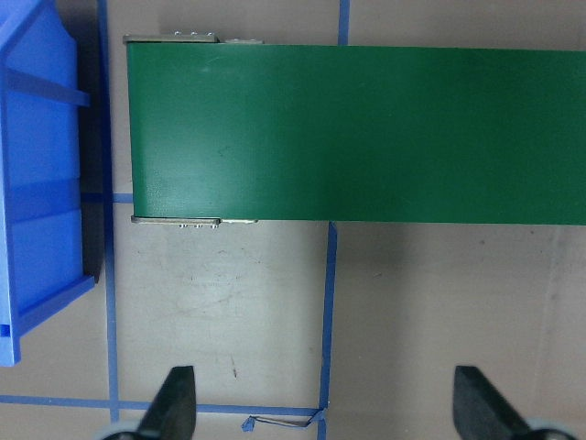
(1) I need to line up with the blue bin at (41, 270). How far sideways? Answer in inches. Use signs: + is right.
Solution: -9.5
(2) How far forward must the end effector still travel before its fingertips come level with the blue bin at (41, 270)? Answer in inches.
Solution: 8.6
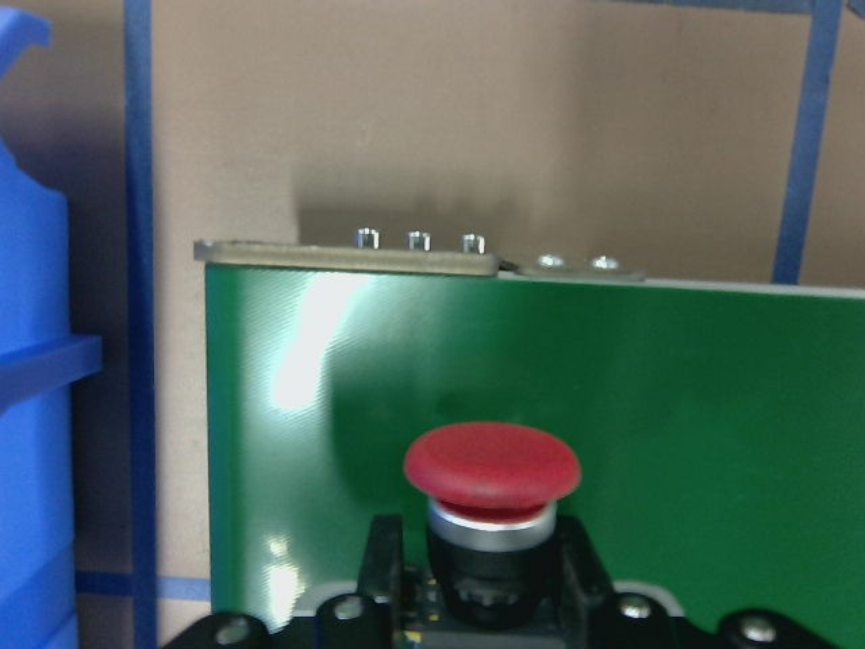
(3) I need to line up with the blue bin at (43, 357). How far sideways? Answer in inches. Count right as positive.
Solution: -5.5
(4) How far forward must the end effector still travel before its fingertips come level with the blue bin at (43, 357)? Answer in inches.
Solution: 1.9
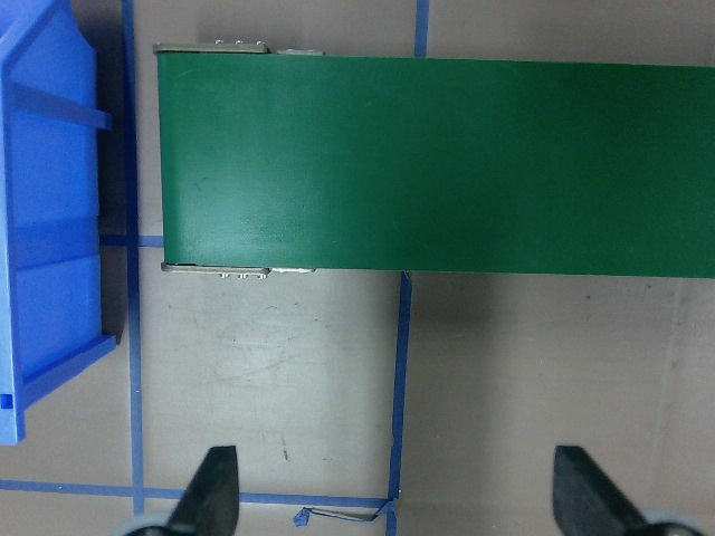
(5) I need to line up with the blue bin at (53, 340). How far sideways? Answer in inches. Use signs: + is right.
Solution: -9.5
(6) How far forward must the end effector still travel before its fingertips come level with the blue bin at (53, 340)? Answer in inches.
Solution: 8.7
